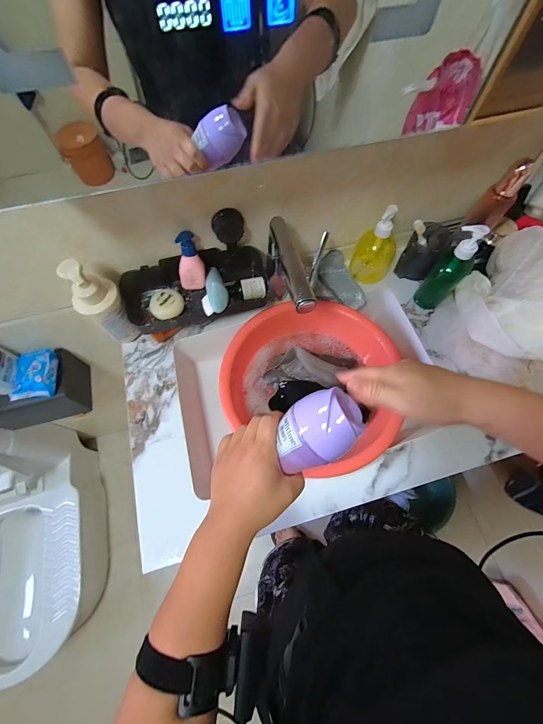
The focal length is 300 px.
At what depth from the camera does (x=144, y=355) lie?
24.79 inches

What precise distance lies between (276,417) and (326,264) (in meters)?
0.466

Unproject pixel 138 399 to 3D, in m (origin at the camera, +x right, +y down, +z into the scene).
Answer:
(-0.261, 0.074, 0.586)

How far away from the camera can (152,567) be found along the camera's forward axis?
0.480 m

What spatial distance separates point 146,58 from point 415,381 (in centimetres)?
87.1

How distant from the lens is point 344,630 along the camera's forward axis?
30.8 centimetres

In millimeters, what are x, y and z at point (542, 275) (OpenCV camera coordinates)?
(471, -151, 519)

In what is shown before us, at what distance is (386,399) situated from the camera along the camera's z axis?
0.907ft

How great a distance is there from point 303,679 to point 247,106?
0.764m

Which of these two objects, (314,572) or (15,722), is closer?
(314,572)

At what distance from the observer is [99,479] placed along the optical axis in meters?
1.314

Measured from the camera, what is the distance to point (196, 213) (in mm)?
514

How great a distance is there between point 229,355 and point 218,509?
354 millimetres

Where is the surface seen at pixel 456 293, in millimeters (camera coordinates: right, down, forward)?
(392, -145, 634)

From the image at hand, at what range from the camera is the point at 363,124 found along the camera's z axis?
138.8 cm

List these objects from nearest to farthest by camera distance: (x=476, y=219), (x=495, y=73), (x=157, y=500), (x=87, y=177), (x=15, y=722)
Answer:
1. (x=495, y=73)
2. (x=157, y=500)
3. (x=476, y=219)
4. (x=15, y=722)
5. (x=87, y=177)

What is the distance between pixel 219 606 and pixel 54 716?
5.035 ft

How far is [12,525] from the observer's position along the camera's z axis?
1088 millimetres

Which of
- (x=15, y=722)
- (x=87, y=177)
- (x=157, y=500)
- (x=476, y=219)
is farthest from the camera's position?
(x=87, y=177)

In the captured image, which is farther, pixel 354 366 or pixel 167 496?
pixel 354 366

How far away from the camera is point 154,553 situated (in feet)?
1.595

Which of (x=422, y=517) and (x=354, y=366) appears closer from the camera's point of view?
(x=354, y=366)

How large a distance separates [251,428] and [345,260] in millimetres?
528
